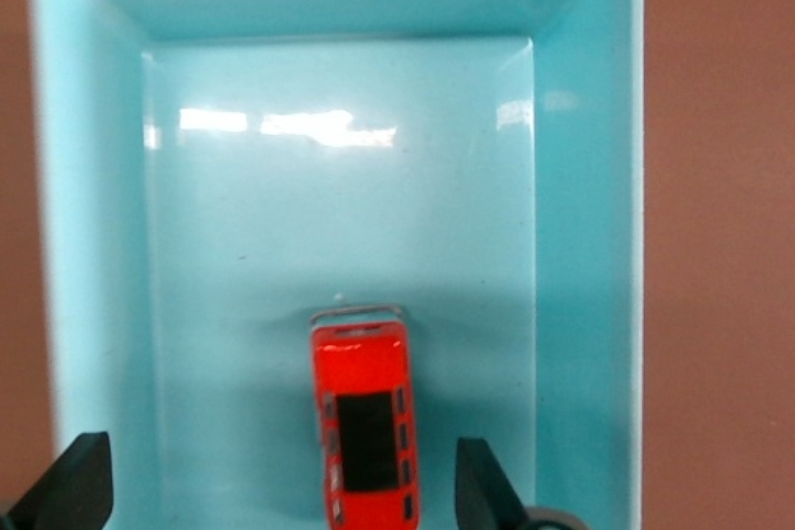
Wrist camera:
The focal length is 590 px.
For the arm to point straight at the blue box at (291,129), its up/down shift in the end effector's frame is 4 in up.
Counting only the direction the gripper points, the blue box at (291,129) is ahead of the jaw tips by 7 in.
